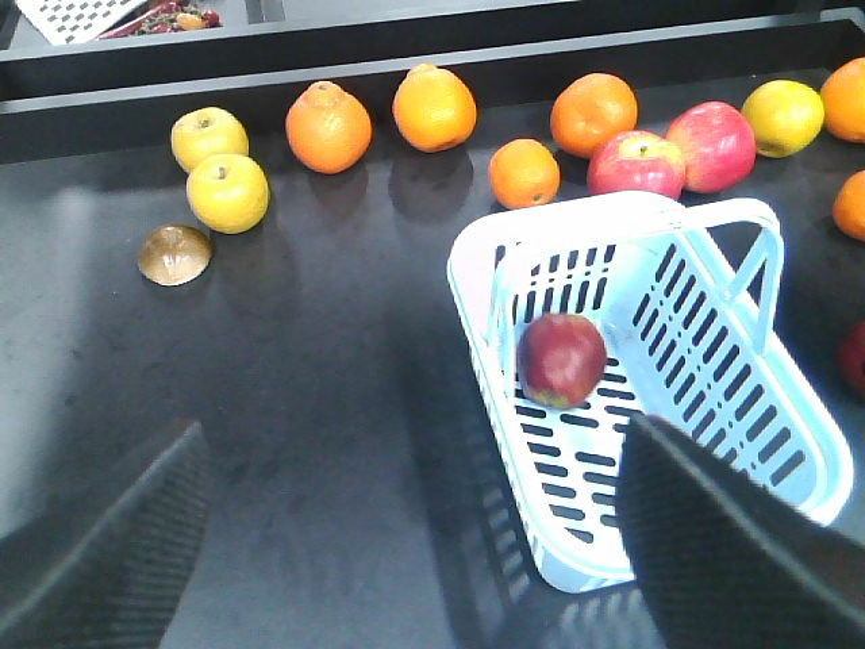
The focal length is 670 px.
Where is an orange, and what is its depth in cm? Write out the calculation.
Location: (329, 125)
Edge pixels: (297, 98), (357, 158)
Span in the image = √((357 − 297)² + (158 − 98)²) = 85 px
Real span ≈ 9.0 cm
Depth = focal length × real span / span in the image = 670 × 9.0 / 85 = 70.9 cm
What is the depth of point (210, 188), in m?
0.666
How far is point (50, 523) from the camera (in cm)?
8.1
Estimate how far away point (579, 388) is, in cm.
54.4
